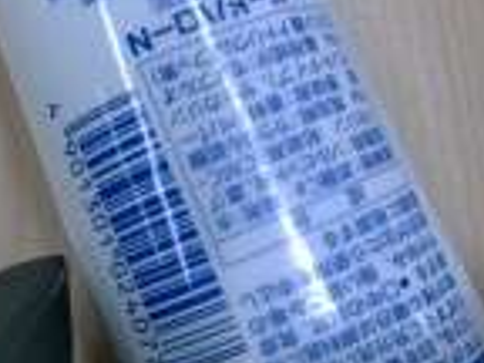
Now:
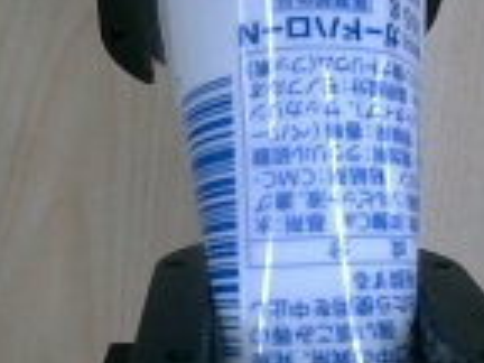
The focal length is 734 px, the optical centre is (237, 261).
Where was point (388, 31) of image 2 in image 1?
moved
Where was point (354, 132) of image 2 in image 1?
moved
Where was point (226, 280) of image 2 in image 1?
moved
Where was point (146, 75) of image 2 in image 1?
moved
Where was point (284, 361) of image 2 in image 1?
moved
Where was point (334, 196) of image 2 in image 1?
moved
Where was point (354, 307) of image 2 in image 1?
moved
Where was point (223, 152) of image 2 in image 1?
moved
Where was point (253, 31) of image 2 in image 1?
moved
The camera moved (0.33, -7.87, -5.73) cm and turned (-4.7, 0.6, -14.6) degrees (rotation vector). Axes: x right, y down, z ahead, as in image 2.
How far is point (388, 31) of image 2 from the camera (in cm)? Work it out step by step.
In image 1: it moved, so can't triangulate
Depth by eye: about 7.4 cm
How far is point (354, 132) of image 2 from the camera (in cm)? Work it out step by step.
In image 1: it moved, so can't triangulate
Depth by eye: about 7.1 cm
